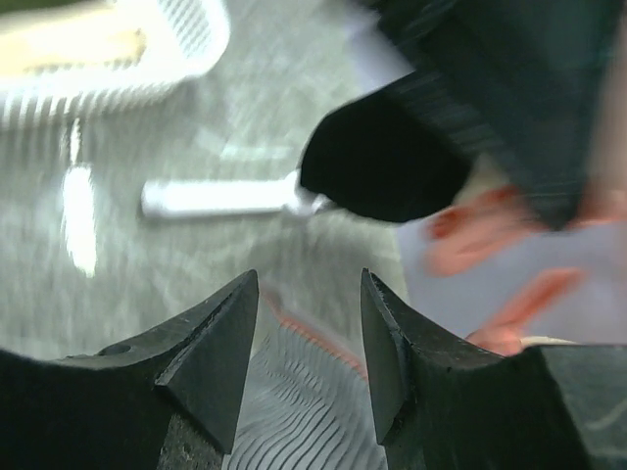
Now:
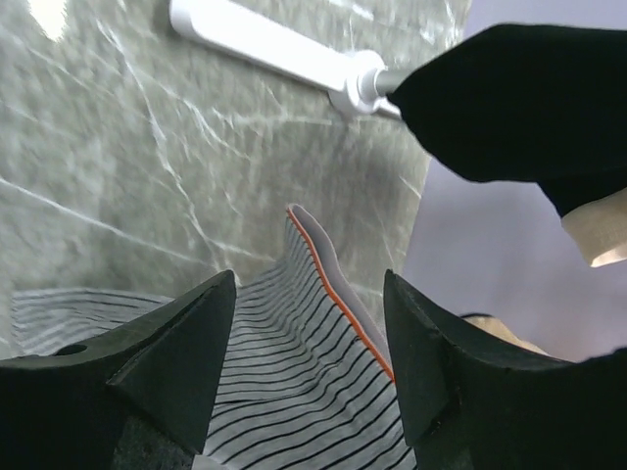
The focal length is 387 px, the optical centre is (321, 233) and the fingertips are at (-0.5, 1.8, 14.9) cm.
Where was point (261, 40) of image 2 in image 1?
[212, 197]
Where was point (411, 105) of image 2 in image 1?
[321, 182]
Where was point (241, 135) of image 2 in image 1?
[223, 265]
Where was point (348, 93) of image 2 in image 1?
[288, 207]
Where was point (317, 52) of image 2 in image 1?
[256, 186]
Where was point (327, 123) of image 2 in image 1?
[287, 233]
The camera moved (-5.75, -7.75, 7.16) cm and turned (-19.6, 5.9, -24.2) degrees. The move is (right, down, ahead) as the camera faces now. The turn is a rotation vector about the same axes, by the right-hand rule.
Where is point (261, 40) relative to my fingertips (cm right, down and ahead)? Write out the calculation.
In image 1: (212, 197)
Lens distortion: small
With the camera's turn undone = (212, 197) rotated by (19.6, -5.9, 24.2) degrees = (211, -7)
Parallax in x = 211 - 261 = -50 px
Pixels from centre = 211 - 321 = -110 px
Depth = (focal length * move right - pixels from centre * move ahead) / parallax = (387 * (-5.75) - (-110) * 7.16) / (-50) = (-2225.25 - (-787.6)) / (-50) = -1437.65 / (-50) = 28.8 cm
Right of the camera = (x - centre x) * depth / focal length = (261 - 321) * 28.8 / 387 = -4.5 cm
Down from the camera = (y - centre y) * depth / focal length = (40 - 233) * 28.8 / 387 = -14.4 cm
From the fingertips = (right, down, depth) - fingertips = (-4.5, -14.4, 28.8) - (-0.5, 1.8, 14.9) = (-4.0, -16.2, 13.9) cm
Between the fingers? no
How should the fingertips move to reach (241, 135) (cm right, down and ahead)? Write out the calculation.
In image 1: (223, 265)
Lens distortion: small
With the camera's turn undone = (223, 265) rotated by (19.6, -5.9, 24.2) degrees = (198, 76)
Parallax in y = 76 - 135 = -59 px
Pixels from centre = 76 - 233 = -157 px
Depth = (focal length * move down - pixels from centre * move ahead) / parallax = (387 * (-7.75) - (-157) * 7.16) / (-59) = (-2999.25 - (-1124.12)) / (-59) = -1875.13 / (-59) = 31.8 cm
Right of the camera = (x - centre x) * depth / focal length = (241 - 321) * 31.8 / 387 = -6.6 cm
Down from the camera = (y - centre y) * depth / focal length = (135 - 233) * 31.8 / 387 = -8.1 cm
From the fingertips = (right, down, depth) - fingertips = (-6.6, -8.1, 31.8) - (-0.5, 1.8, 14.9) = (-6.1, -9.9, 16.9) cm
Between the fingers? no
